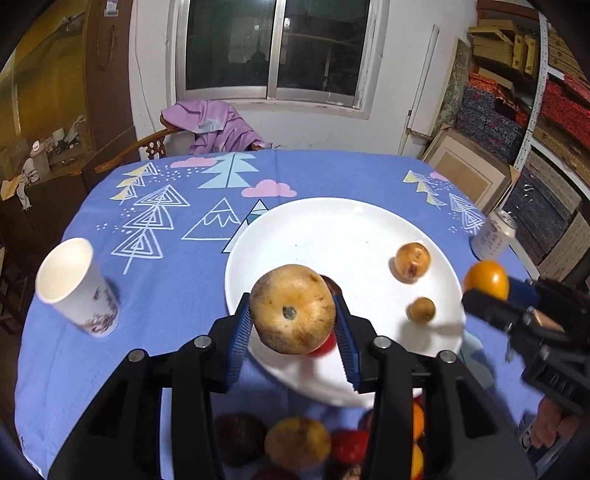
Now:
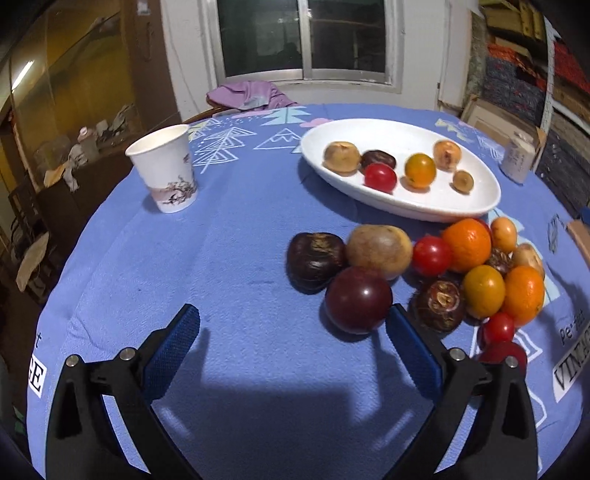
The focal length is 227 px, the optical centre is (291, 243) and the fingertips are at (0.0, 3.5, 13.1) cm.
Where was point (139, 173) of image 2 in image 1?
[56, 308]
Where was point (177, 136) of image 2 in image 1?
[80, 280]
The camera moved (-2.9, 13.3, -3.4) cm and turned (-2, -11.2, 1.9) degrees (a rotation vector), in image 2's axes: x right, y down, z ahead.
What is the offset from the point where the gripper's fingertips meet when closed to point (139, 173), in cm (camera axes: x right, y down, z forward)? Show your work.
In image 1: (56, 308)
Lens distortion: too large to triangulate
Estimated depth ~ 19.0 cm
Right of the camera ~ -15.8 cm
Down from the camera ~ -7.3 cm
From the fingertips = (right, down, depth) - fingertips = (-15.8, -7.3, 19.0) - (0.0, 3.5, 13.1) = (-15.8, -10.8, 5.9) cm
Between the fingers? no
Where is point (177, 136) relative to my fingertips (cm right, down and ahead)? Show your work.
In image 1: (80, 280)
Lens distortion: too large to triangulate
Estimated depth ~ 18.0 cm
Right of the camera ~ -10.9 cm
Down from the camera ~ -10.2 cm
From the fingertips = (right, down, depth) - fingertips = (-10.9, -10.2, 18.0) - (0.0, 3.5, 13.1) = (-10.9, -13.7, 4.9) cm
Between the fingers? no
